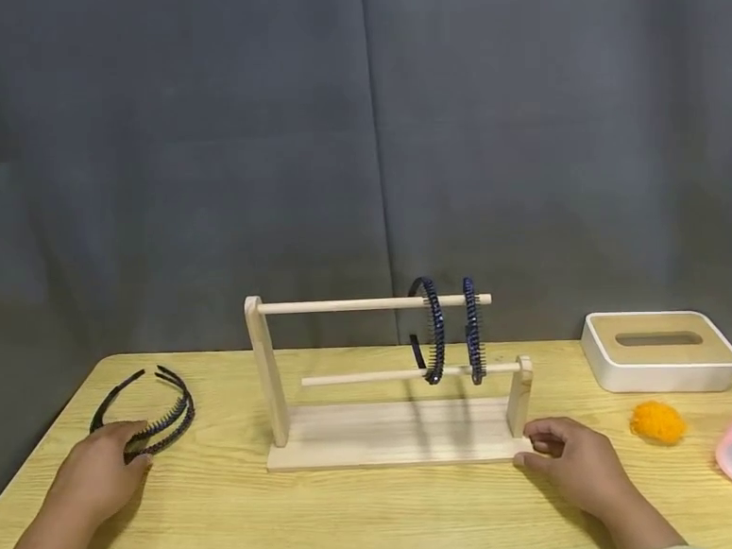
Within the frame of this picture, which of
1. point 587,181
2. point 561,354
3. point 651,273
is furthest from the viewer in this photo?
point 561,354

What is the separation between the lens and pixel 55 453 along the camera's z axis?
0.66m

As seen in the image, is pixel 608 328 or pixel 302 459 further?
pixel 608 328

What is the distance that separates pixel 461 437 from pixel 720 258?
428 millimetres

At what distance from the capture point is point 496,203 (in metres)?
0.61

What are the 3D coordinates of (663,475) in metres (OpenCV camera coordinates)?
(0.353, 0.263, 0.557)

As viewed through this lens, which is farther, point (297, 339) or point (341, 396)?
point (297, 339)

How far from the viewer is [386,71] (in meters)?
0.52

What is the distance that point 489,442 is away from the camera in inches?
23.88

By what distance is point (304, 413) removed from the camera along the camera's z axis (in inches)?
26.23

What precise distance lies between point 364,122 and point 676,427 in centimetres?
56.4

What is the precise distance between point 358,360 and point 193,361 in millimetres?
270

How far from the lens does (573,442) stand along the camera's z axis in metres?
0.53

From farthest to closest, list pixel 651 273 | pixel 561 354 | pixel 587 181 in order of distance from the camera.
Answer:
pixel 561 354, pixel 651 273, pixel 587 181

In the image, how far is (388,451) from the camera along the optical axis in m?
0.61

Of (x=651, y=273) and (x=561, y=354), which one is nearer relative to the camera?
(x=651, y=273)

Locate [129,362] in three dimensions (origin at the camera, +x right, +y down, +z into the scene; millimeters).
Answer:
(-387, 157, 798)

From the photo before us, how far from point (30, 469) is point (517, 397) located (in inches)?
24.87

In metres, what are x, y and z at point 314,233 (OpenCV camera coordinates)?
(-0.071, -0.063, 0.656)

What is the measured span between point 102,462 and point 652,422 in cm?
64.4

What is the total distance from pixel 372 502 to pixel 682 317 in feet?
1.72

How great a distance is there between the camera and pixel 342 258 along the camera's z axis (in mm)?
677

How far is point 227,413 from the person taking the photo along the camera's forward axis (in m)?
0.69
